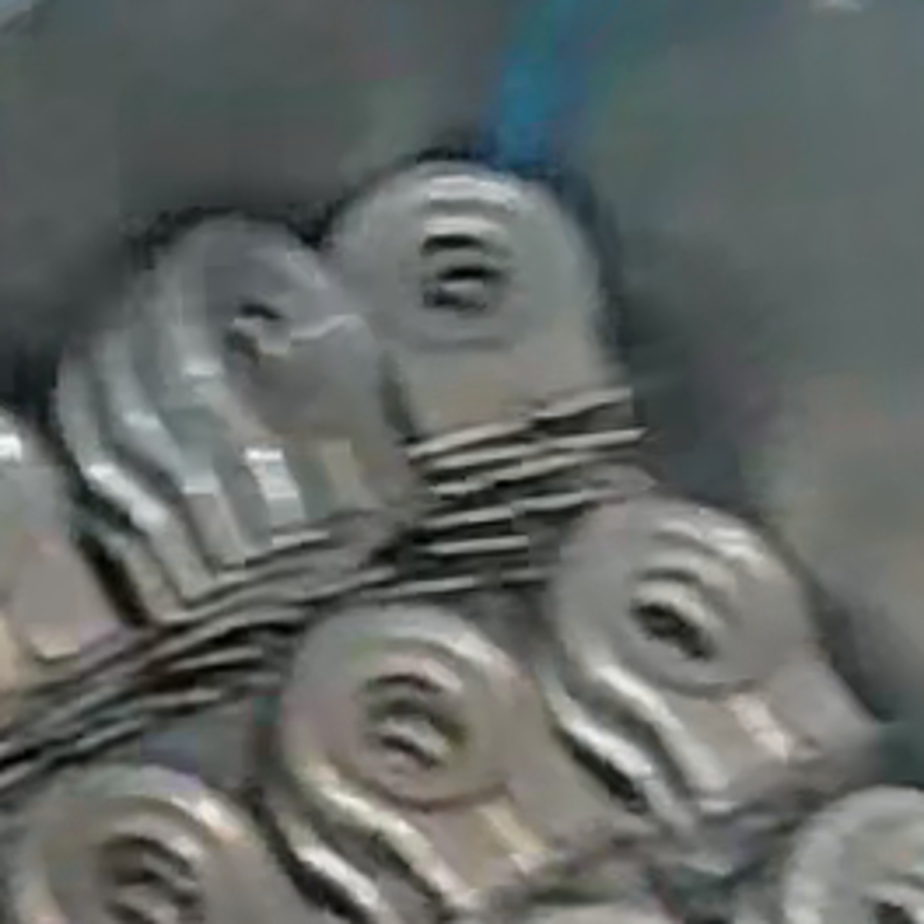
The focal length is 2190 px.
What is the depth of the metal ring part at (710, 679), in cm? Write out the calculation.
Opposite edges: (601, 506), (758, 799)
Actual span: about 12.3 cm
Apparent span = sqrt((758 - 601)^2 + (799 - 506)^2) = 332 px
Depth = focal length * actual span / apparent span = 2190 * 12.3 / 332 = 81.1 cm
